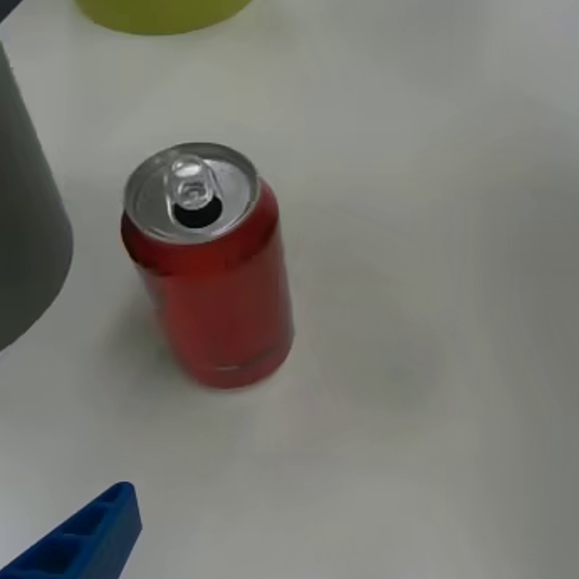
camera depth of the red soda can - 26.3 cm.
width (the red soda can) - 5.8 cm.
